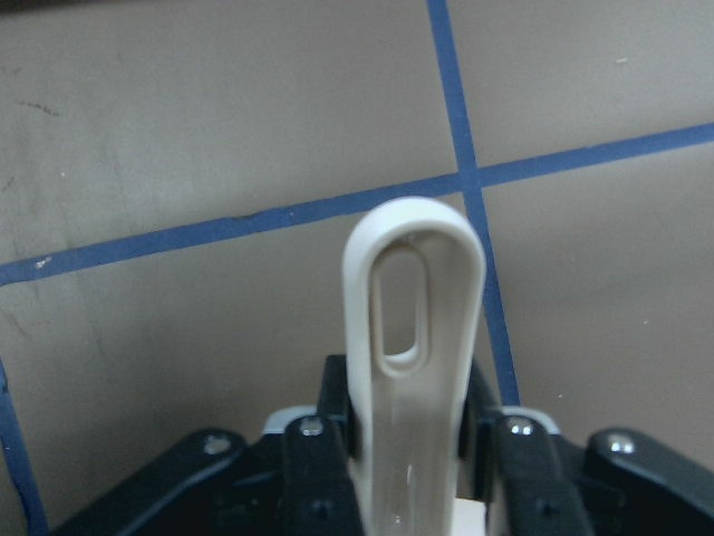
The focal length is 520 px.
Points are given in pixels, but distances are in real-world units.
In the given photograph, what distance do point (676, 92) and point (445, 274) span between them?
0.712 feet

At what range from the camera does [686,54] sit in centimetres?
27.0

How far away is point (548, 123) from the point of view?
10.21 inches

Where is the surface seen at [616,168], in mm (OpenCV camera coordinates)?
(131, -51, 265)

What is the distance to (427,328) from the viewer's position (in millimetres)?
143

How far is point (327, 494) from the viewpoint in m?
0.086

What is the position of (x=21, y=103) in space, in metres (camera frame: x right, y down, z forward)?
(-0.153, -0.073, 0.230)

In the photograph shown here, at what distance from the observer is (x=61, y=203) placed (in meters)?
0.232

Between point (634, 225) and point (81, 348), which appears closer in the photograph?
point (81, 348)

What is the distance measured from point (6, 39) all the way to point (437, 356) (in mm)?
237

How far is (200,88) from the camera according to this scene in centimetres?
24.0

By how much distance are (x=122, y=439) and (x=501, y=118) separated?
0.778 feet

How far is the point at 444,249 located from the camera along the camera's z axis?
0.432ft

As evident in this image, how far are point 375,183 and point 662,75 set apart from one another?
0.533 ft

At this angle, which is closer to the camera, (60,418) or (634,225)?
(60,418)

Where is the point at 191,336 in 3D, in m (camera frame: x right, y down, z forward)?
(-0.079, 0.033, 0.240)

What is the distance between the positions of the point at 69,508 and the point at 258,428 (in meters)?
0.093

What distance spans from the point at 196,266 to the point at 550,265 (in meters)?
0.173

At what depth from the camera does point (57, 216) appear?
0.761 ft

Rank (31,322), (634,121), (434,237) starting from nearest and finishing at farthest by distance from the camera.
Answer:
(434,237) → (31,322) → (634,121)

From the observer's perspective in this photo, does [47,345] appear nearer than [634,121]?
Yes

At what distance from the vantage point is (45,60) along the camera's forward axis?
0.760 ft

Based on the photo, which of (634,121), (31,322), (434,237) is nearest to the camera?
(434,237)
